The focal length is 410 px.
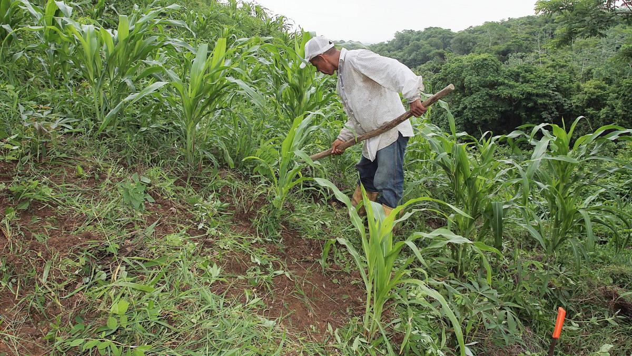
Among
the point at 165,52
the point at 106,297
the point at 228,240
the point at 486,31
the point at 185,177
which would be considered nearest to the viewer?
the point at 106,297

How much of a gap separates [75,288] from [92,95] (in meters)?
1.52

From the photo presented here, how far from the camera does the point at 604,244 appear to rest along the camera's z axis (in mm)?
3518

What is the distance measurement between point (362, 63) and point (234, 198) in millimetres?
1139

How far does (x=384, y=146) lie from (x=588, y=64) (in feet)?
64.6

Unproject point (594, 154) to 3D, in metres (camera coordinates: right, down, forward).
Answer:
(1.63, -0.14, 2.39)

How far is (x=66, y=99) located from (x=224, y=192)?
3.92 feet

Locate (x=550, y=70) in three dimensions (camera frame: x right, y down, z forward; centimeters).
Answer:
(921, -421, 1603)

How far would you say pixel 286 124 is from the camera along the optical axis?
3383 mm

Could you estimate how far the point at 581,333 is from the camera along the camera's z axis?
233cm

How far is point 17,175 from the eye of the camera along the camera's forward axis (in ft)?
6.62

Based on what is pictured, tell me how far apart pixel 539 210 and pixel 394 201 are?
1.62 m

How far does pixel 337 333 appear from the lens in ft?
6.07

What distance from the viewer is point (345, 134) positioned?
2.85 metres

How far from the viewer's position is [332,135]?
3336mm

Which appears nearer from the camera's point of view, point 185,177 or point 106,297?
point 106,297

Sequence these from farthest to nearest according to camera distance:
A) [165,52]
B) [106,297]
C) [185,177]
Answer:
[165,52] → [185,177] → [106,297]

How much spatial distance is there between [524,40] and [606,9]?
13.6 metres

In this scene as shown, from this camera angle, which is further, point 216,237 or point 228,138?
point 228,138

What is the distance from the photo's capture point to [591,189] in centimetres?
518

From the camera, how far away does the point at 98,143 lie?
2406mm

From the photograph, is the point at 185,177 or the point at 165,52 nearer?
the point at 185,177

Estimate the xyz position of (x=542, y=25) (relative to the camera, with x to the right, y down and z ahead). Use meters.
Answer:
(14.00, -9.43, 25.16)
